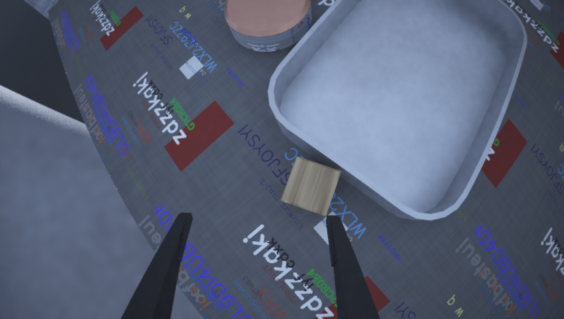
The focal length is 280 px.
Query: What's the as-the-crow-flies distance from the spot at pixel (126, 151) to the can at (268, 22) (cm)? No need to be exact.
Result: It comes to 19 centimetres.
Query: Depth estimate for the tray at (402, 96), please. In cm, please. No need to be exact.
Result: Its depth is about 24 centimetres.
Query: Which is nearer to us in this shot, the spot at pixel (539, 8) or the spot at pixel (35, 13)?
Result: That's the spot at pixel (539, 8).
Query: So which is further, the can at (268, 22) or the spot at pixel (134, 60)?
Result: Farther: the spot at pixel (134, 60)
